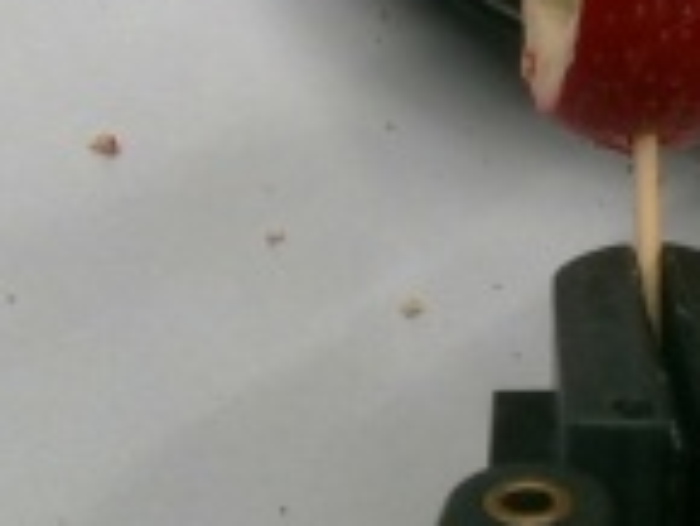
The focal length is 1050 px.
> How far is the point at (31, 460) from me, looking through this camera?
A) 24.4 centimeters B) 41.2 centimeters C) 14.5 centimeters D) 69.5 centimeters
C) 14.5 centimeters
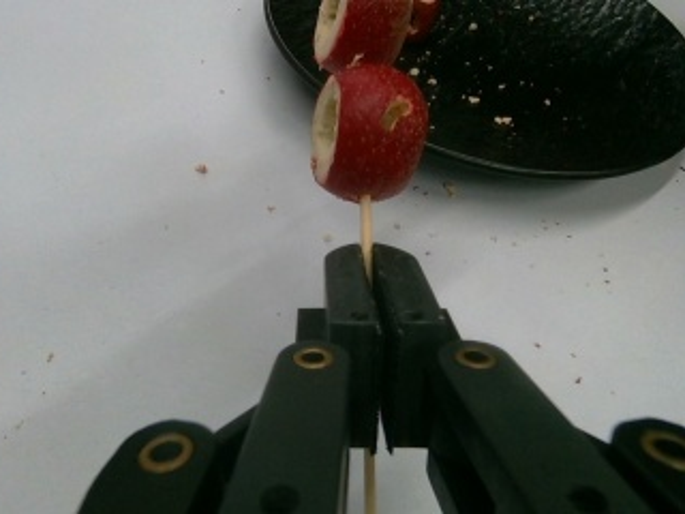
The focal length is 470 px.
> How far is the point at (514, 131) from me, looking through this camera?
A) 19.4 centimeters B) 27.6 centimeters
A) 19.4 centimeters
